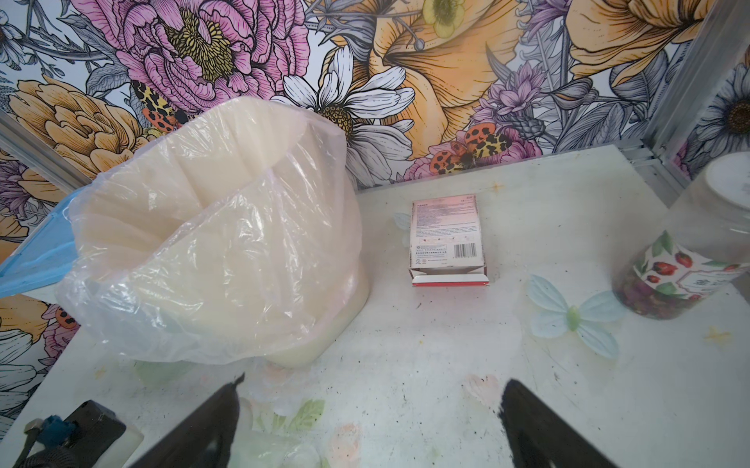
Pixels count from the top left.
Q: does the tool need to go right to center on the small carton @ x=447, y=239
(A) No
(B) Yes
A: (B)
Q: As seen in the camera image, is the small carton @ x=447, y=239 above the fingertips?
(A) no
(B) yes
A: (B)
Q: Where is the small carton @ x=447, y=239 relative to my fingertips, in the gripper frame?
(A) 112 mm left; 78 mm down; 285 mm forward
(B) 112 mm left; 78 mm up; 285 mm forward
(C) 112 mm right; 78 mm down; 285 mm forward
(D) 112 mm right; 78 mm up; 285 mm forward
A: (C)
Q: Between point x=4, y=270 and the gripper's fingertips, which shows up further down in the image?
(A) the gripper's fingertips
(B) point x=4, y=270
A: (A)
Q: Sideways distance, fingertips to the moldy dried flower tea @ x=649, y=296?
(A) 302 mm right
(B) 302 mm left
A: (A)
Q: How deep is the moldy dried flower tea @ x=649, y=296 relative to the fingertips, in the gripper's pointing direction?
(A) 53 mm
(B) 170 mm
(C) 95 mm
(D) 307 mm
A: (B)
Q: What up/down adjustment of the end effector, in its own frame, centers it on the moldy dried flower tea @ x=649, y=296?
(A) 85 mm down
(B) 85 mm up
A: (A)
